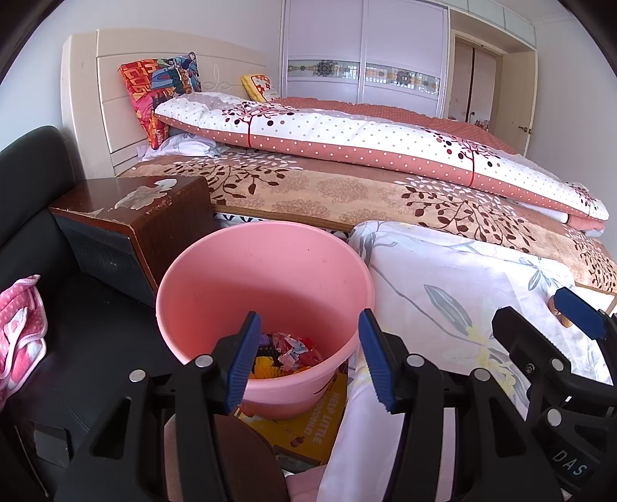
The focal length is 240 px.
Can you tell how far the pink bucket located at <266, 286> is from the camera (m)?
0.352 m

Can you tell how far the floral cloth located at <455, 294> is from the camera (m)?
0.270 m

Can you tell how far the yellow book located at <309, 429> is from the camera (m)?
0.296 m

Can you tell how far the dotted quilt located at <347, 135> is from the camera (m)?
0.540 m

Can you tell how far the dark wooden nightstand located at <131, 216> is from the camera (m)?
0.258 m

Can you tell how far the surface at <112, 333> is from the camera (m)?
0.306 m

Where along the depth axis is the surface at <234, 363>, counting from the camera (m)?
0.075 m

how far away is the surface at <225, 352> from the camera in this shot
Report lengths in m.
0.081 m

